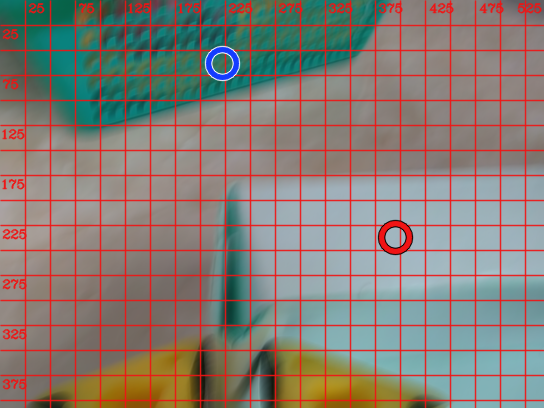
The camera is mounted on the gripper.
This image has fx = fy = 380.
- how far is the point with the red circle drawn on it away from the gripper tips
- 0.047 m.
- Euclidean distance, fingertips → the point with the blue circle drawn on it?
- 0.246 m.
